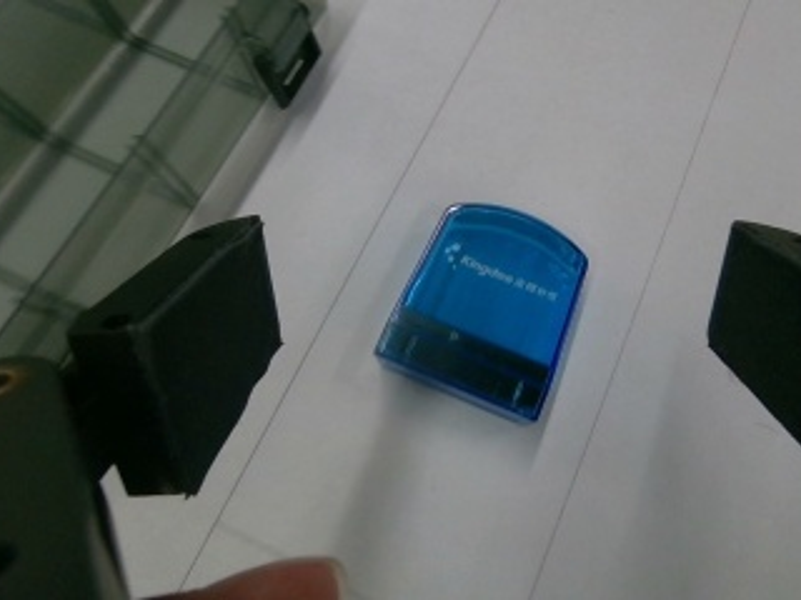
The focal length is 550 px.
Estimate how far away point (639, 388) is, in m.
0.176
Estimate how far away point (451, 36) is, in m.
0.212
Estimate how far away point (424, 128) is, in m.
0.200
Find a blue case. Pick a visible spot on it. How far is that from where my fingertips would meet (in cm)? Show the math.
Where the fingertips would meet: pixel (482, 276), depth ≈ 10.8 cm
Blue case: pixel (486, 311), depth ≈ 16.1 cm
Forward = object depth - fingertip depth = 16.1 - 10.8 = 5.3 cm
Right of the fingertips ≈ 0.4 cm
Down from the fingertips ≈ 0.8 cm
Straight-line distance = sqrt(forward^2 + right^2 + down^2) = sqrt(5.3^2 + 0.4^2 + 0.8^2) = 5.4 cm
